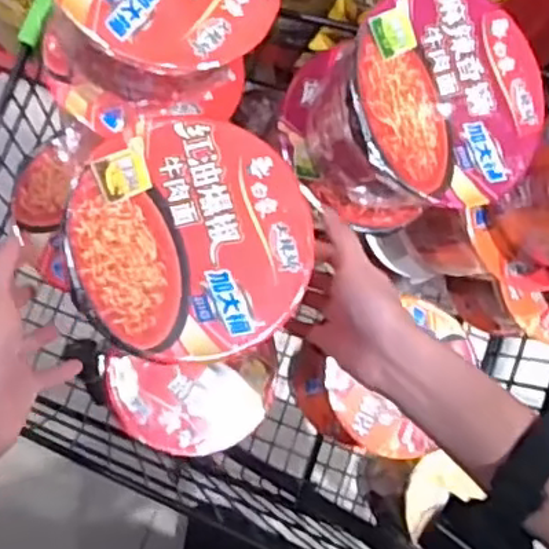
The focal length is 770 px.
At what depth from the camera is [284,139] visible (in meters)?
0.584

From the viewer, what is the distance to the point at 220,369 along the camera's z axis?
0.683m

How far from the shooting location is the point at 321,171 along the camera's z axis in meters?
0.590

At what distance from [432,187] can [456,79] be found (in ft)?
0.254

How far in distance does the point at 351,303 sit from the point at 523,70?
0.203 m

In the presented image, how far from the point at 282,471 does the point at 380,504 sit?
0.475 feet

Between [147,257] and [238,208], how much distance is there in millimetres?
64

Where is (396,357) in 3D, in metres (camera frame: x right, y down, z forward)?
(0.073, 0.049, 0.457)

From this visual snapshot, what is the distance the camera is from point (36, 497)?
1.327 metres

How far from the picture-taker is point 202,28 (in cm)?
48.0

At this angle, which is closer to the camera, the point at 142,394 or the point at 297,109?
the point at 297,109

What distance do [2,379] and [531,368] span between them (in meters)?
0.667

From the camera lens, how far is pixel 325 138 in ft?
1.928

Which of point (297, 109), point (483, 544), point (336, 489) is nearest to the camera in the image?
point (483, 544)

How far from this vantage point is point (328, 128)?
23.15 inches

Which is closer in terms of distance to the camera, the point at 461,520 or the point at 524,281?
the point at 461,520

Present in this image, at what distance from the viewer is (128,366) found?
658 millimetres

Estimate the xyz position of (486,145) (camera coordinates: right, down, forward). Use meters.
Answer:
(0.141, -0.086, 0.517)

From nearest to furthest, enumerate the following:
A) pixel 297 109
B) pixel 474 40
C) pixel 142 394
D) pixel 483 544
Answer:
pixel 483 544
pixel 474 40
pixel 297 109
pixel 142 394

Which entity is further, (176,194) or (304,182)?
(304,182)

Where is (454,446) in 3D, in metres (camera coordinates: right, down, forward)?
(0.103, 0.098, 0.435)

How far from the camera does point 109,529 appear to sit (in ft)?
4.393

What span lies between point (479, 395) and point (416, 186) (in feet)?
0.461
